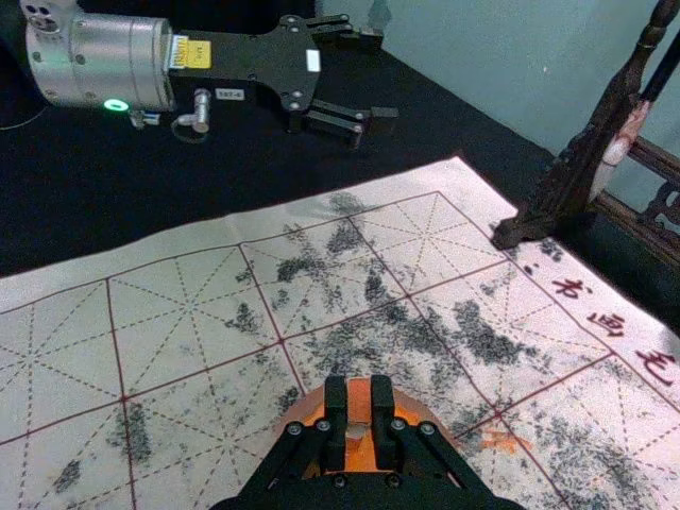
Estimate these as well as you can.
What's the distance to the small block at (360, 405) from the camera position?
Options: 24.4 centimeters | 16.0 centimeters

16.0 centimeters

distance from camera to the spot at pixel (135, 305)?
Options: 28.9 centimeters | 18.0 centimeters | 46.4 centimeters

28.9 centimeters

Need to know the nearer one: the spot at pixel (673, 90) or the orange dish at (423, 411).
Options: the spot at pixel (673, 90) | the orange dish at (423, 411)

the orange dish at (423, 411)

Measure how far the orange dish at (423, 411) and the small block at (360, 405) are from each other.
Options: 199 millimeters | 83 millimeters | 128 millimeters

83 millimeters

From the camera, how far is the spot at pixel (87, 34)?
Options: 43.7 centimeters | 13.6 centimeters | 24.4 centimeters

24.4 centimeters

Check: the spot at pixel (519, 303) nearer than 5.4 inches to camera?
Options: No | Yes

No

